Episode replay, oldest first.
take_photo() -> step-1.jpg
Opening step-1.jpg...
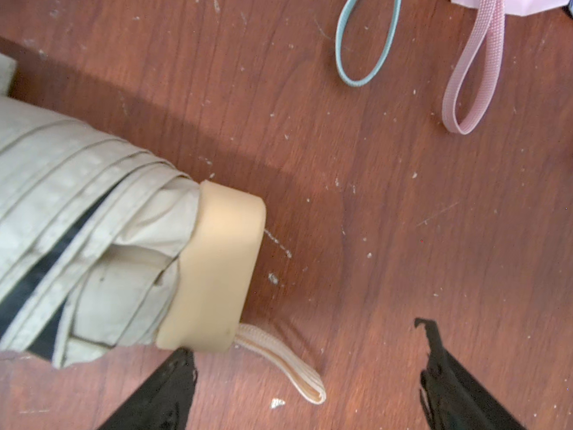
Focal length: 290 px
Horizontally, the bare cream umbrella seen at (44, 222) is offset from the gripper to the left.
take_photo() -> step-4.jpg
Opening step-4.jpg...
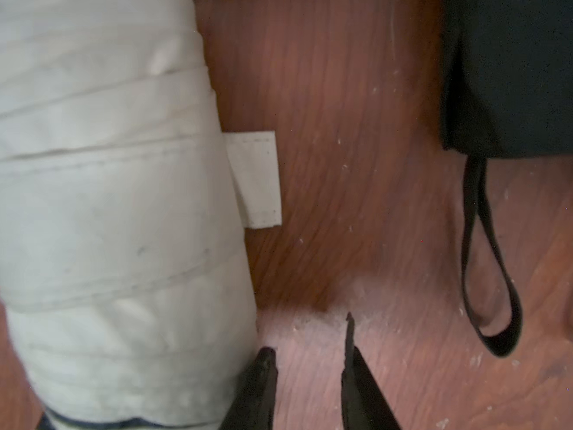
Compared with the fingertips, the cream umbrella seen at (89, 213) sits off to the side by 5.0 centimeters left.
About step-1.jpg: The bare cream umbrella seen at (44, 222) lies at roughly 7.1 centimeters from the camera.
